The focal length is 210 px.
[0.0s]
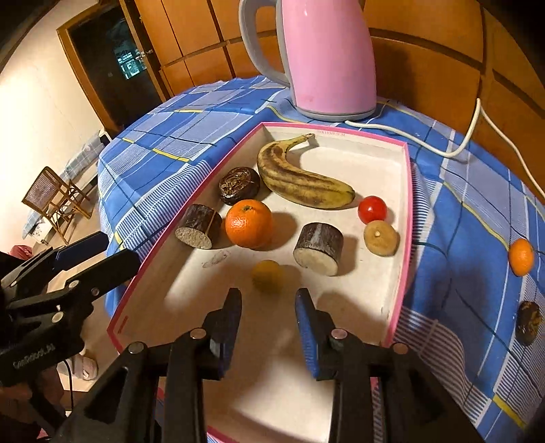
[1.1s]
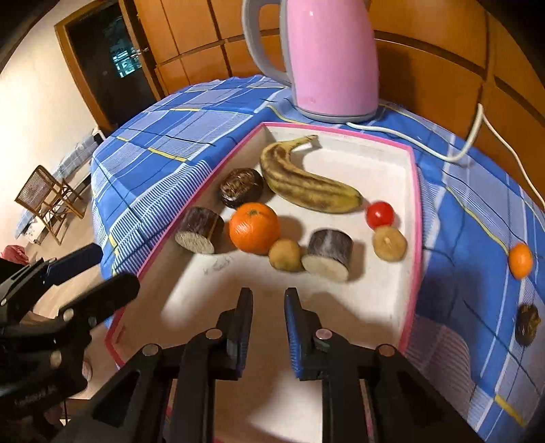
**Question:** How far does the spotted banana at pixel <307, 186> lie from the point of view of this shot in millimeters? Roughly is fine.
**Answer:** ~166 mm.

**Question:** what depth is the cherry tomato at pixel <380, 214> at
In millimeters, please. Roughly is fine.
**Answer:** ~145 mm.

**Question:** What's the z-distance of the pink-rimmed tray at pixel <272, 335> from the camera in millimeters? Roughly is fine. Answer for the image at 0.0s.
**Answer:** ~133 mm.

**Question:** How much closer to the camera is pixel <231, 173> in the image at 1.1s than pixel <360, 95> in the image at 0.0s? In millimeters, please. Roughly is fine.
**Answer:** 32 mm.

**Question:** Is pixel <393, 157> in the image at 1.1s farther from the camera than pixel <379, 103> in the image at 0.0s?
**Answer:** No.

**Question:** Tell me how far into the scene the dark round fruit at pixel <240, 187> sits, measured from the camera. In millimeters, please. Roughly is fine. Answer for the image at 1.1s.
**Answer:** ~184 mm.

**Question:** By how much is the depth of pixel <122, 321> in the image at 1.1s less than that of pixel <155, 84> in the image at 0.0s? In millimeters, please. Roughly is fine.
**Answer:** 1130 mm.

